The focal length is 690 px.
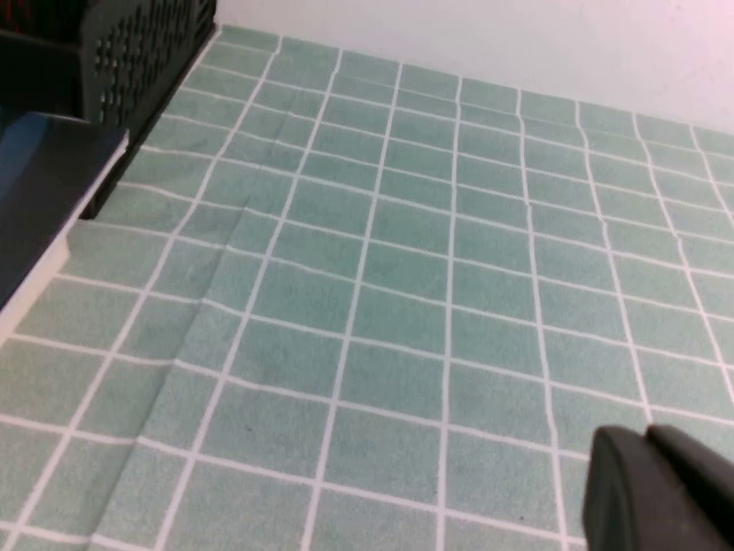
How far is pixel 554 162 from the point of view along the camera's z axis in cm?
47.5

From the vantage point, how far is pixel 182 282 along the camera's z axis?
32.8cm

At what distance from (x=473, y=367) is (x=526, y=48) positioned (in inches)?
12.08

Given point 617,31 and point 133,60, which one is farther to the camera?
point 617,31

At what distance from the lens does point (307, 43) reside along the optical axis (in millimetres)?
536

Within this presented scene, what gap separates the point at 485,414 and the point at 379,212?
0.142 meters

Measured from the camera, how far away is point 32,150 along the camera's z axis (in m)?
0.280

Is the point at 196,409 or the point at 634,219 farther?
the point at 634,219

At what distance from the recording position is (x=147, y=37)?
0.376 meters

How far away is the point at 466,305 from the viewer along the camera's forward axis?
35.4 centimetres

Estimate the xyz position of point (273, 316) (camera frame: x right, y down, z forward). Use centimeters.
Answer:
(-4.0, 1.5, 32.4)

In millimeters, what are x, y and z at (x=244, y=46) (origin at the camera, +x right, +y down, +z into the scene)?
(-84, -175, 515)

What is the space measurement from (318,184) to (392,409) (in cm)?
16.1

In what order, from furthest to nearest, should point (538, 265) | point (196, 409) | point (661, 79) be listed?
point (661, 79)
point (538, 265)
point (196, 409)

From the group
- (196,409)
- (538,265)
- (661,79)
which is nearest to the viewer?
(196,409)

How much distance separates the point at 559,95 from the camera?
550 mm

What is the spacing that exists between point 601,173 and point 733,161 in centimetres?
12.6

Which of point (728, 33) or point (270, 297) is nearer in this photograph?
point (270, 297)

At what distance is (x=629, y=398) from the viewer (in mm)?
328

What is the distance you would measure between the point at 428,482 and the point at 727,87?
43.1cm

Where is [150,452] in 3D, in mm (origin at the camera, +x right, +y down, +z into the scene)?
(-78, 64, 262)

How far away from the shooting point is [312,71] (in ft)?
1.662

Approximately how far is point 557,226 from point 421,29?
0.202 metres
